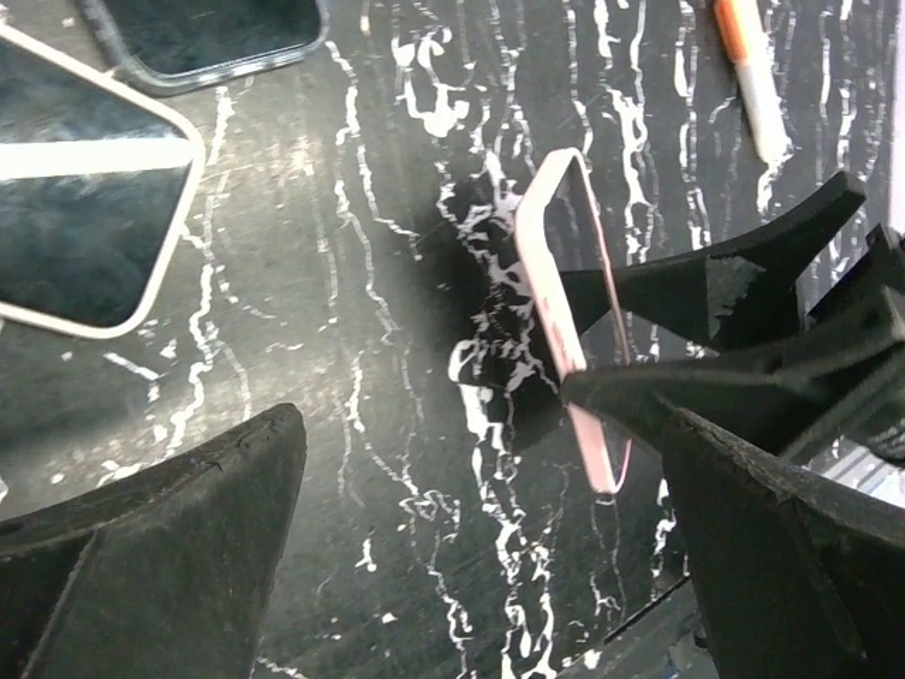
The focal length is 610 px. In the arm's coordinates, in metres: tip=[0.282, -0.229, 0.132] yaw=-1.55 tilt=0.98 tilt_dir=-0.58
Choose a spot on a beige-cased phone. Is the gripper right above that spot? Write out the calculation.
Beige-cased phone: pixel (44, 198)
Spot straight below the gripper: (292, 361)
Error right in the image ≈ -0.076 m
Error up in the image ≈ 0.057 m
Image right, in the arm's axes = (cos(yaw), sin(yaw)) = (cos(-1.55), sin(-1.55)) = (0.021, -1.000)
Image up, in the arm's axes = (-sin(yaw), cos(yaw)) = (1.000, 0.021)
Move = error right * image right + error up * image up = -0.076 * (0.021, -1.000) + 0.057 * (1.000, 0.021) = (0.055, 0.077) m
Goal = tip + move = (0.282, -0.229) + (0.055, 0.077) = (0.337, -0.152) m
Distance to move = sqrt(0.055^2 + 0.077^2) = 0.095 m
Lined up (within 0.02 m)? 0.095 >= 0.02, so no
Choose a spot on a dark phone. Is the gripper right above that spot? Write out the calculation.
Dark phone: pixel (207, 28)
Spot straight below the gripper: (292, 361)
Error right in the image ≈ -0.028 m
Error up in the image ≈ 0.116 m
Image right, in the arm's axes = (cos(yaw), sin(yaw)) = (cos(-1.55), sin(-1.55)) = (0.021, -1.000)
Image up, in the arm's axes = (-sin(yaw), cos(yaw)) = (1.000, 0.021)
Move = error right * image right + error up * image up = -0.028 * (0.021, -1.000) + 0.116 * (1.000, 0.021) = (0.115, 0.030) m
Goal = tip + move = (0.282, -0.229) + (0.115, 0.030) = (0.397, -0.199) m
Distance to move = sqrt(0.115^2 + 0.030^2) = 0.119 m
Lined up (within 0.02 m)? 0.119 >= 0.02, so no
